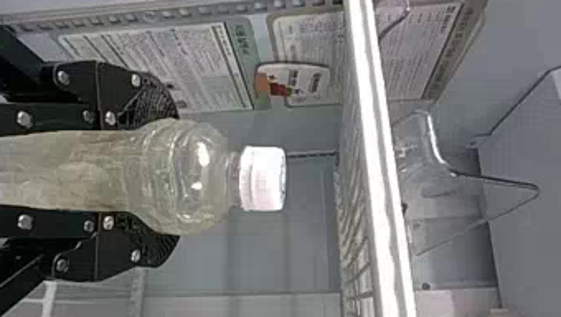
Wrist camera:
> Along the viewing direction, how far away is point [439, 263]?
46.8 cm.
> Can you tell how far point [340, 312] is from the camera?
45.0 cm.
> Distance from camera: which is greater, point [162, 47] or point [225, 294]?
Point [225, 294].
> Is point [560, 283] in front of point [30, 7], as seen from the camera?
No.
> What's the camera's distance to point [185, 30]?
29.1 cm.
> distance point [439, 263] and point [162, 47]
42.3 cm.
